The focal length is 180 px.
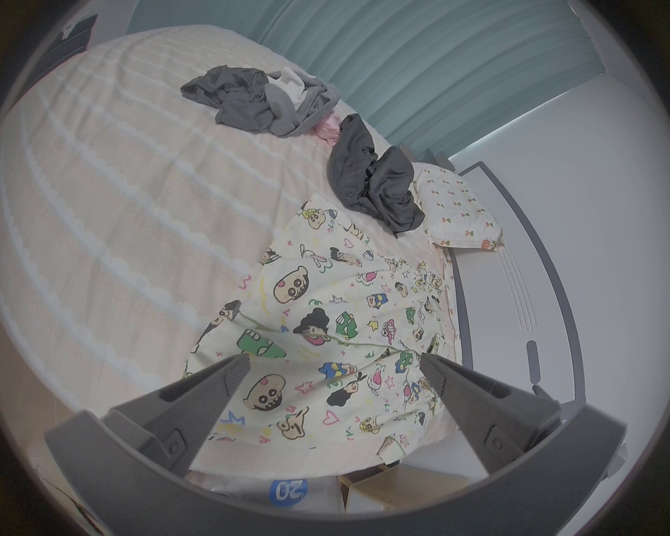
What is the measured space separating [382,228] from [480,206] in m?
0.72

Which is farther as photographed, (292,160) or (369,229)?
(369,229)

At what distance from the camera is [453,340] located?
1.785 ft

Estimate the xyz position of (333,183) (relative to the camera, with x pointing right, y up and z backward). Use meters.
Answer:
(-0.002, 0.187, -0.378)

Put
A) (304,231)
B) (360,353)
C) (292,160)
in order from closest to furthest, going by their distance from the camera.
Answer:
1. (360,353)
2. (304,231)
3. (292,160)

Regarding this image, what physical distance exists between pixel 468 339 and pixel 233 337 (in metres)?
0.85

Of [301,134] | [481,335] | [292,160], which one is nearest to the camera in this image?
[292,160]

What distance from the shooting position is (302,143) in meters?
0.39

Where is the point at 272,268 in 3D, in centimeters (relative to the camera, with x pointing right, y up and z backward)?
(-7.4, -0.1, -20.7)

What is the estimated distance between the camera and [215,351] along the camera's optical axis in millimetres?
153

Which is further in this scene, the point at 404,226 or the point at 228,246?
the point at 404,226

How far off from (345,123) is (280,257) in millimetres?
458

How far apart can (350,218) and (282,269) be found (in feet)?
0.76

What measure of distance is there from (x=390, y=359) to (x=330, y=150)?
539 millimetres

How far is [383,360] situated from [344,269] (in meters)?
0.17

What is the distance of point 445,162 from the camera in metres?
1.17

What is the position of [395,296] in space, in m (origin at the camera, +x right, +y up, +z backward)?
(0.132, -0.062, -0.374)

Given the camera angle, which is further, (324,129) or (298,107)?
(324,129)

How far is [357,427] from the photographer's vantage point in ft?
0.71

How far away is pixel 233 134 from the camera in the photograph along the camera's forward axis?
10.27 inches

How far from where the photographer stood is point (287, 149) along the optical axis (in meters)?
0.34

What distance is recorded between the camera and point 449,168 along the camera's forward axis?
3.673 ft

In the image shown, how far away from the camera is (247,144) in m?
0.28
